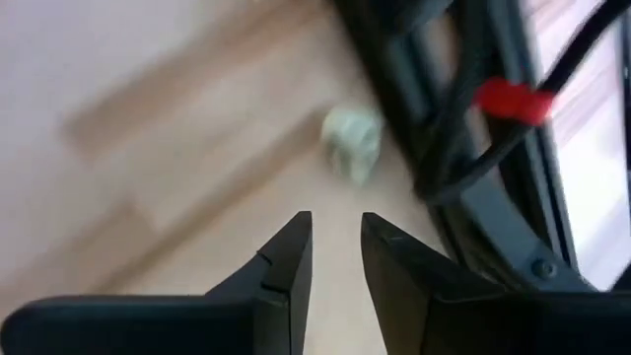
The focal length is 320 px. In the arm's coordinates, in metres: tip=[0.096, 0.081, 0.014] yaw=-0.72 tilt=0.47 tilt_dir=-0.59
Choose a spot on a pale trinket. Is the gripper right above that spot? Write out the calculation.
Pale trinket: at (352, 145)
Where the gripper would land: (307, 201)
Offset right in the picture ≈ 0.021 m
Offset up in the picture ≈ 0.021 m
Picture right, in the arm's axes = (cos(yaw), sin(yaw)) = (cos(-0.72), sin(-0.72)) = (0.752, -0.659)
Picture up, in the arm's axes = (-sin(yaw), cos(yaw)) = (0.659, 0.752)
Move = offset right × picture right + offset up × picture up = 0.021 × (0.752, -0.659) + 0.021 × (0.659, 0.752) = (0.030, 0.002) m
Goal = tip + move = (0.096, 0.081) + (0.030, 0.002) = (0.126, 0.083) m
Length of the move = √(0.030² + 0.002²) = 0.030 m
Lined up (within 0.02 m)? 0.030 ≥ 0.02, so no
